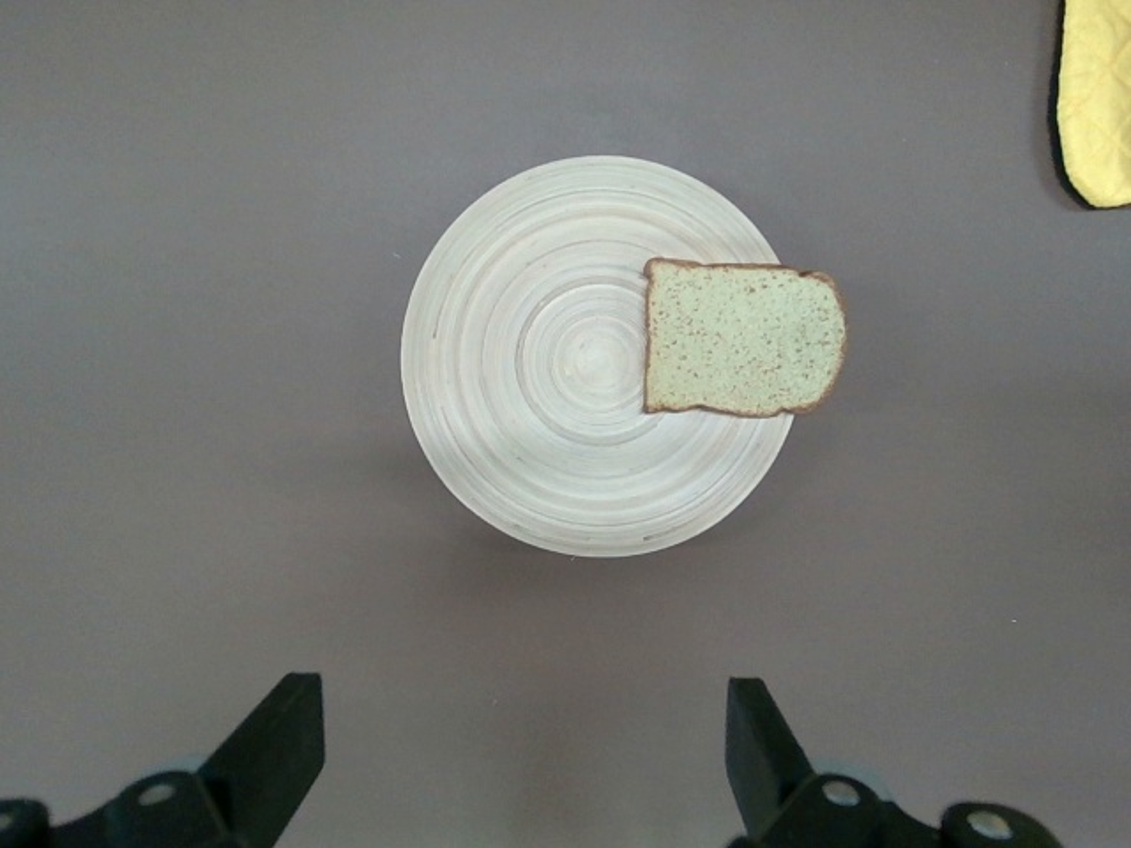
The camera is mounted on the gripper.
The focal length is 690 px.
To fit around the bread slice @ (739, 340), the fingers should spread 14 cm.
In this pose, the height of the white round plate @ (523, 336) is 3 cm.
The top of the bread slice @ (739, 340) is 7 cm above the tabletop.
